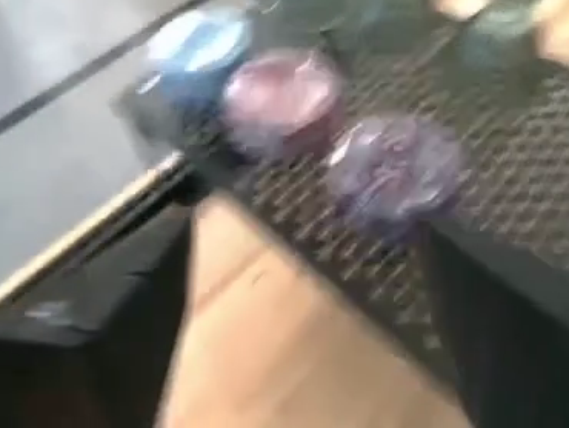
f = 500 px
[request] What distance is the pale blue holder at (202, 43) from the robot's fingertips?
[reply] It's 22.5cm.
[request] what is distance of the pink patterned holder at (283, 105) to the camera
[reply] Roughly 27.0cm from the viewpoint.
